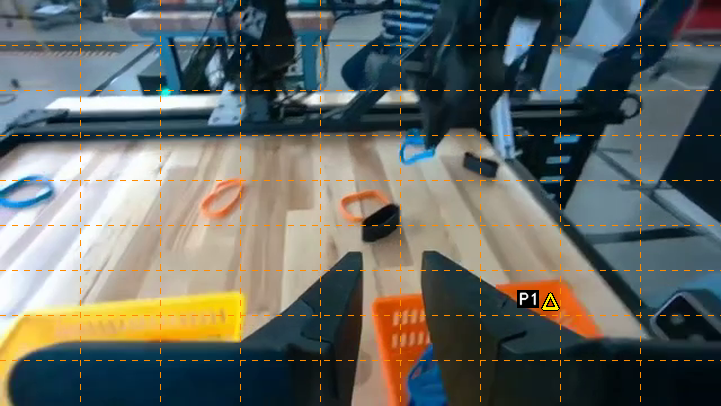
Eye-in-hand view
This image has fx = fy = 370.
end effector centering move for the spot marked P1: right: 5.3 in and down: 4.4 in
